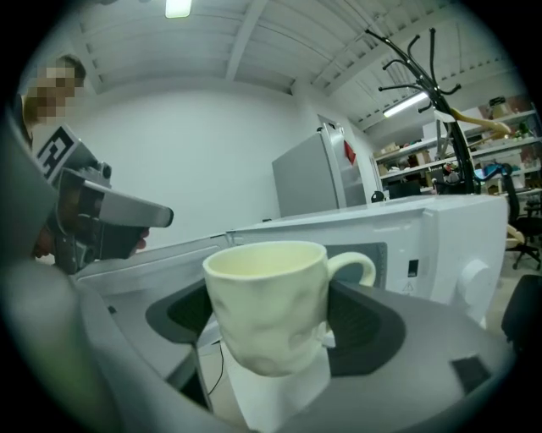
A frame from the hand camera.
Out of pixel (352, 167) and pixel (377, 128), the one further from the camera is pixel (377, 128).
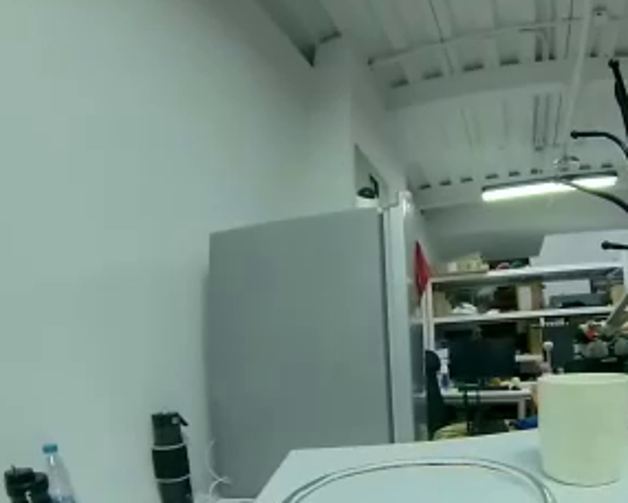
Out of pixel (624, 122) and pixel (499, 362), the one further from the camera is pixel (499, 362).
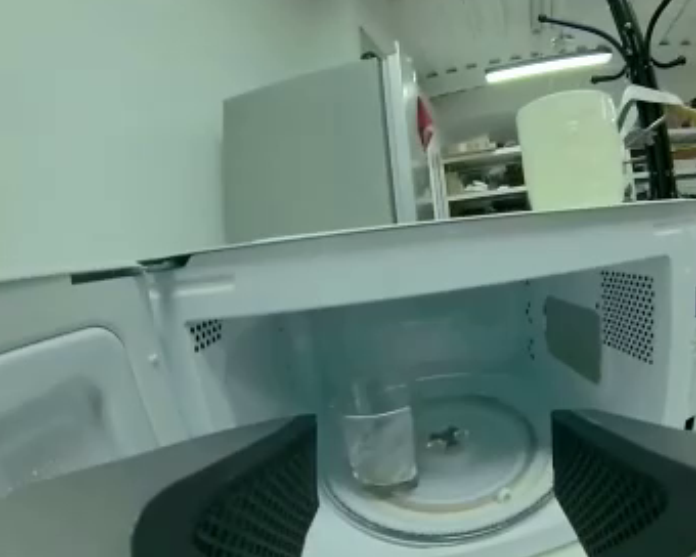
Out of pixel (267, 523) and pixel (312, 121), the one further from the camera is pixel (312, 121).
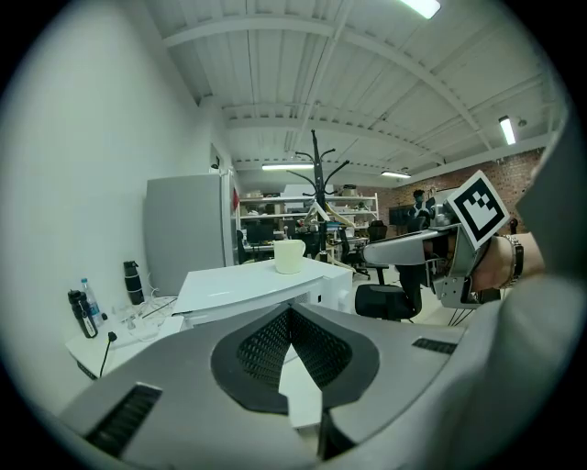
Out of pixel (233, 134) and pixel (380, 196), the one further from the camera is pixel (380, 196).
